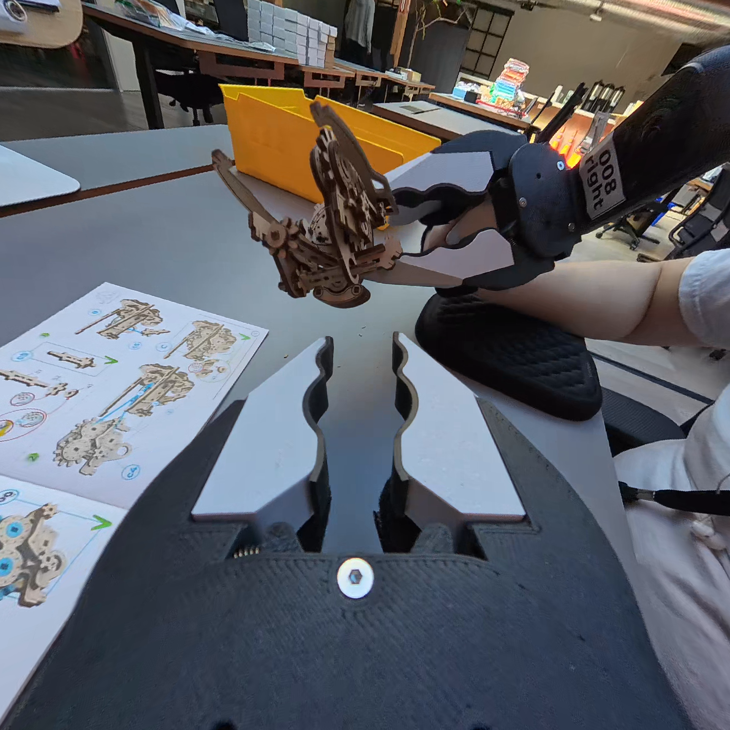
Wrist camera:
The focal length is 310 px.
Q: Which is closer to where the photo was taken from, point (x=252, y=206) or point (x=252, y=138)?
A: The nearer one is point (x=252, y=206).
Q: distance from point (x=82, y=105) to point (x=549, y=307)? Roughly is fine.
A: roughly 445cm
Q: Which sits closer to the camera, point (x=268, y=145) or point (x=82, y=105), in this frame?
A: Point (x=268, y=145) is closer.
